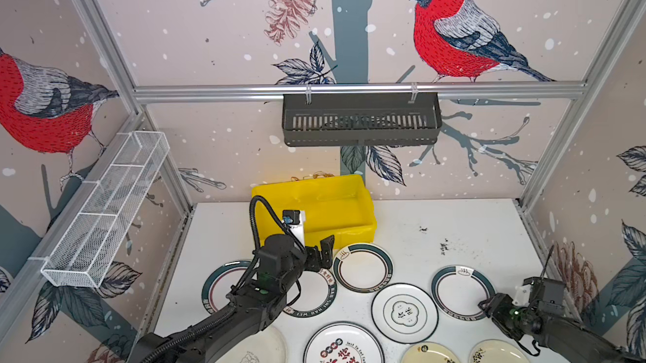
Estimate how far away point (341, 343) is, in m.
0.91
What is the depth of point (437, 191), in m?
1.26
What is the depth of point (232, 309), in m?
0.59
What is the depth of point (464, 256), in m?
1.11
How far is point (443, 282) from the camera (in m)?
1.03
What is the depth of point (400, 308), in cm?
97.7
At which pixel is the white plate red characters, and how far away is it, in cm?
(344, 362), 88.0 cm
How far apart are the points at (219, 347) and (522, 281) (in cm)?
73.3
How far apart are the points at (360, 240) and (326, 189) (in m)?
0.23
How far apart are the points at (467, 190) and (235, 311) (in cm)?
95.3
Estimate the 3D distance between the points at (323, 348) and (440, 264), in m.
0.44
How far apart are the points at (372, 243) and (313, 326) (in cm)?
33.0
